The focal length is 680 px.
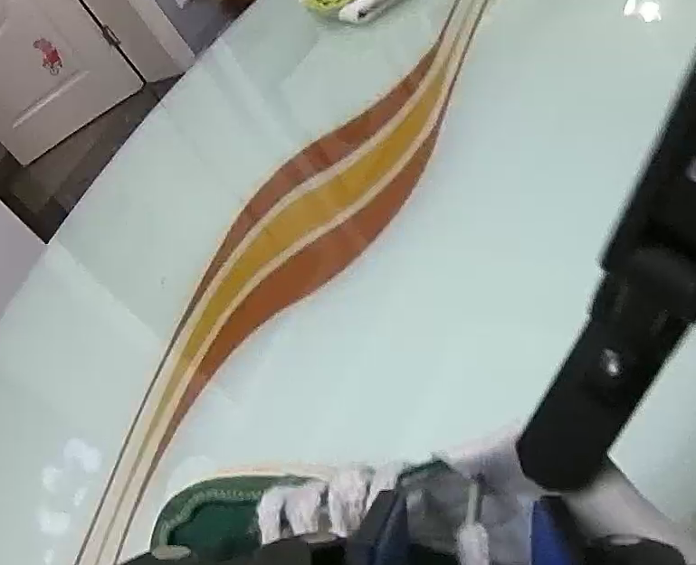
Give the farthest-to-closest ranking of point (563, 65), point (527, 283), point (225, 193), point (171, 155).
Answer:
1. point (171, 155)
2. point (225, 193)
3. point (563, 65)
4. point (527, 283)

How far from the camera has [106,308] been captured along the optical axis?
0.441 meters

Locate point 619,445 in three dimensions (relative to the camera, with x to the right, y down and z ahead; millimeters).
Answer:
(88, 53, 204)

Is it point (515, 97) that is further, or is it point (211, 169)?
point (211, 169)

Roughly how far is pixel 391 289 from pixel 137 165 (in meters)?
0.357

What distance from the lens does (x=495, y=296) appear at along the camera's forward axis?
274 millimetres

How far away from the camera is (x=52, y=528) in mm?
330

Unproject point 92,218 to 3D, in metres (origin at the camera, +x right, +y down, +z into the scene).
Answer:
(-0.222, -0.059, 0.555)

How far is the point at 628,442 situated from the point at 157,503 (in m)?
0.212

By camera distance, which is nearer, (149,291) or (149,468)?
(149,468)

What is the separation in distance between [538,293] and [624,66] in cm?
16.0

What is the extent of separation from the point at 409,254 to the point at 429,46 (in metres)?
0.203

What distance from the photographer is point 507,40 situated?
16.04 inches

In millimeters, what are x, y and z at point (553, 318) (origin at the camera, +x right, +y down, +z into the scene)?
(79, 13, 252)

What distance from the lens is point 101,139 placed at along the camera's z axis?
2.286 meters

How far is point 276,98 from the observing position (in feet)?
1.676

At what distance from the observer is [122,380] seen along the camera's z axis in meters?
0.376

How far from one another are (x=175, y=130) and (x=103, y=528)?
37.4 centimetres

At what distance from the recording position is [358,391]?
27.8 cm

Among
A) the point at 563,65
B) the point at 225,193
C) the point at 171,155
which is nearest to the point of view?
the point at 563,65

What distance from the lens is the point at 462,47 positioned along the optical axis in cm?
42.8

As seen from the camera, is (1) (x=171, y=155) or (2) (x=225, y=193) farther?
(1) (x=171, y=155)

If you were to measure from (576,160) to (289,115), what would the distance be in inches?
9.47
